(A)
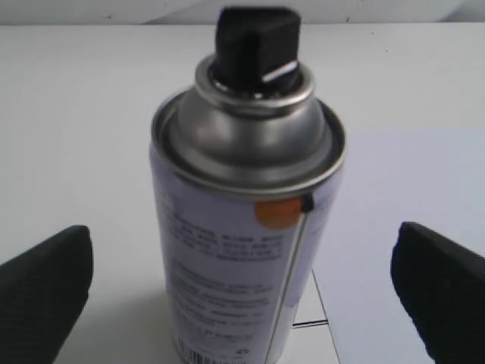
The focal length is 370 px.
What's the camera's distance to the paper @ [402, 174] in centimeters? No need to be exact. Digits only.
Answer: 30
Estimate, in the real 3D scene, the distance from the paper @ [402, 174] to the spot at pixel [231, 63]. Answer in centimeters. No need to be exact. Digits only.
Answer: 25
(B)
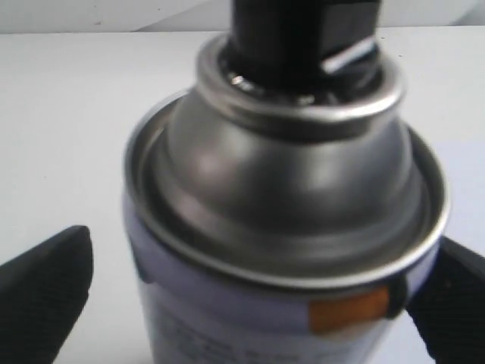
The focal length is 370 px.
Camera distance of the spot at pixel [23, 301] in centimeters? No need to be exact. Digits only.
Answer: 7
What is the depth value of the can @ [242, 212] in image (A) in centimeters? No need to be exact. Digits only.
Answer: 9
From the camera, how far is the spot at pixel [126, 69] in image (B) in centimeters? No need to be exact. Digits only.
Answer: 36
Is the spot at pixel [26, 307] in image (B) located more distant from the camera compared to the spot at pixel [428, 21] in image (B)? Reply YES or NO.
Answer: NO
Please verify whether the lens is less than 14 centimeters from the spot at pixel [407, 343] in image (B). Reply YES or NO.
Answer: NO
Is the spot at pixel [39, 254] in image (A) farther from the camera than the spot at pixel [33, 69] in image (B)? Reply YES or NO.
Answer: NO
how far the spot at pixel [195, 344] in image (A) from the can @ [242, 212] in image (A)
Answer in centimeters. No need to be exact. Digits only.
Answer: 9
